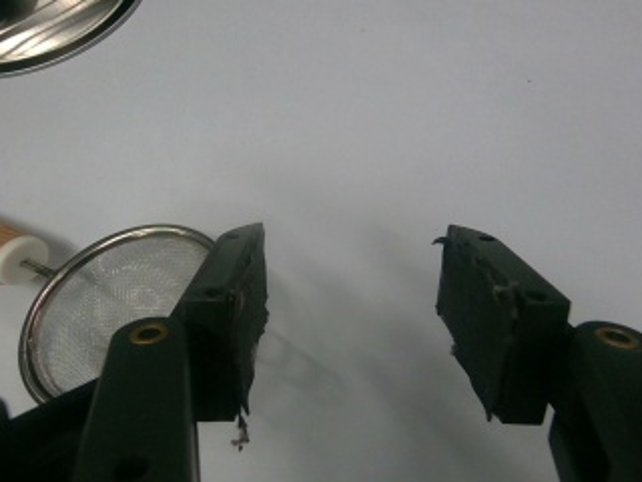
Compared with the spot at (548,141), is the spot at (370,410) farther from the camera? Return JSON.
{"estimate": false}
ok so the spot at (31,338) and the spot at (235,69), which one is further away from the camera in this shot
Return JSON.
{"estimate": "spot at (235,69)"}
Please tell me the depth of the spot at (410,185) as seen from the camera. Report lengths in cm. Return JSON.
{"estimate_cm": 18.6}
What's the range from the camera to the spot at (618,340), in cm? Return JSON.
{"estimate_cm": 6.8}
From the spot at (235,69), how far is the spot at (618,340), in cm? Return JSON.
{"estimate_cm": 21.1}
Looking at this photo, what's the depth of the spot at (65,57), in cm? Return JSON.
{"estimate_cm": 23.7}
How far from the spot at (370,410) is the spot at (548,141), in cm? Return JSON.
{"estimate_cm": 13.9}
